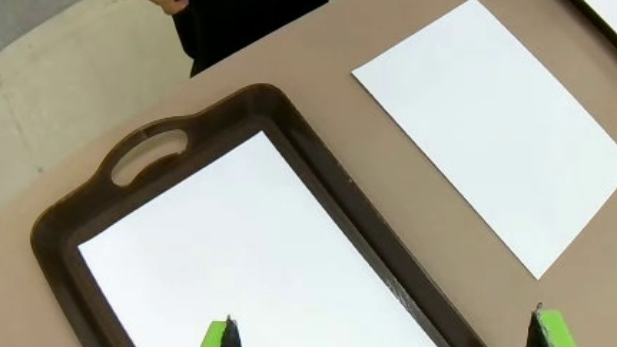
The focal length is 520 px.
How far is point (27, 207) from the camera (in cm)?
43.1
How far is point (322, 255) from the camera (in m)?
0.470
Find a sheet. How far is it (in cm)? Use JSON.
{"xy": [494, 121], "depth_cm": 56.9}
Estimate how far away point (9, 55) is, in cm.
139.5
